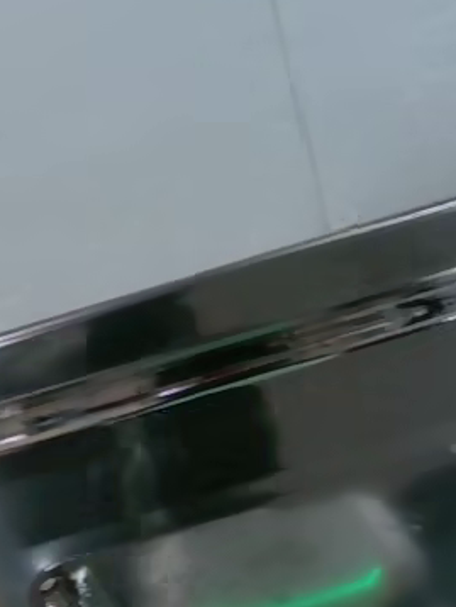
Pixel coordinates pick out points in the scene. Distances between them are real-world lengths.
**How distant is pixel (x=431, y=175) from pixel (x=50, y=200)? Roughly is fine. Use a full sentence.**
Taking depth into account, pixel (x=50, y=200) and pixel (x=431, y=175) are 8 centimetres apart.

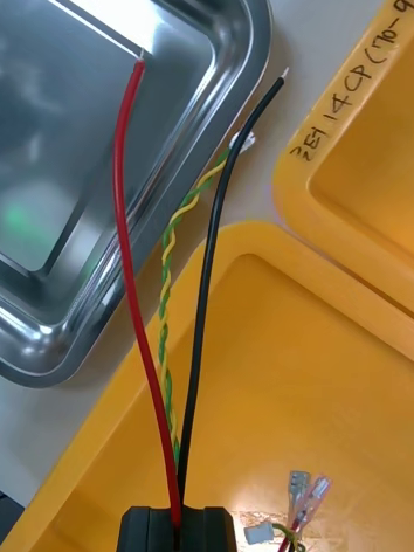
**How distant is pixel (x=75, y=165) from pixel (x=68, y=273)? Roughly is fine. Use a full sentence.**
Taking depth into account, pixel (x=68, y=273) and pixel (x=75, y=165) are 7 centimetres apart.

